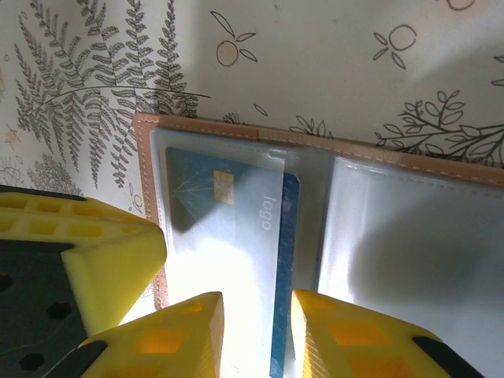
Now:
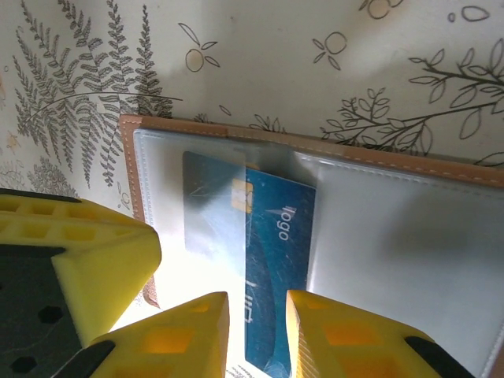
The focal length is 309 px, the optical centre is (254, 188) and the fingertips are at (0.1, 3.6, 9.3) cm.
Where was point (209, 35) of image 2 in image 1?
[246, 26]
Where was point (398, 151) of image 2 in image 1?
[469, 162]
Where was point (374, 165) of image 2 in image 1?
[436, 176]
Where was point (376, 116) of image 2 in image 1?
[445, 122]
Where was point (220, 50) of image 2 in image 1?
[259, 42]
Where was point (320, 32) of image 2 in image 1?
[383, 25]
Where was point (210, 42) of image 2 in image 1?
[247, 34]
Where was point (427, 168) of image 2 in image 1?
[501, 180]
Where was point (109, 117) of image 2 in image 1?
[123, 114]
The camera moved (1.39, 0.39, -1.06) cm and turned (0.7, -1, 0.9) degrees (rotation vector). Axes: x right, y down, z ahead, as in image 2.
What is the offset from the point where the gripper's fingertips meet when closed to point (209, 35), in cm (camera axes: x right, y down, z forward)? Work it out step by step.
In image 1: (246, 26)
Lens distortion: small
Without the rotation = (246, 26) rotated by (-0.7, 1, -0.9) degrees = (249, 31)
Shift in x = 249 - 209 = 40 px
Pixels from centre = 249 - 254 = -5 px
Depth = (focal length * move right - pixels from centre * move ahead) / shift = (309 * 1.39 - (-5) * (-1.06)) / 40 = (429.51 - 5.3) / 40 = 424.21 / 40 = 10.6 cm
Right of the camera = (x - centre x) * depth / focal length = (209 - 254) * 10.6 / 309 = -1.5 cm
Down from the camera = (y - centre y) * depth / focal length = (35 - 188) * 10.6 / 309 = -5.2 cm
From the fingertips = (right, down, depth) - fingertips = (-1.5, -5.2, 10.6) - (0.1, 3.6, 9.3) = (-1.6, -8.8, 1.3) cm
Would the fingertips close on that exact spot? no
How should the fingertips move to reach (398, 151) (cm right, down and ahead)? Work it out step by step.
In image 1: (469, 162)
Lens distortion: small
Without the rotation = (469, 162) rotated by (-0.7, 1, -0.9) degrees = (476, 162)
Shift in x = 476 - 398 = 78 px
Pixels from centre = 476 - 254 = 222 px
Depth = (focal length * move right - pixels from centre * move ahead) / shift = (309 * 1.39 - 222 * (-1.06)) / 78 = (429.51 - (-235.32)) / 78 = 664.83 / 78 = 8.5 cm
Right of the camera = (x - centre x) * depth / focal length = (398 - 254) * 8.5 / 309 = 4.0 cm
Down from the camera = (y - centre y) * depth / focal length = (151 - 188) * 8.5 / 309 = -1.0 cm
From the fingertips = (right, down, depth) - fingertips = (4.0, -1.0, 8.5) - (0.1, 3.6, 9.3) = (3.9, -4.6, -0.8) cm
Would the fingertips close on that exact spot? no
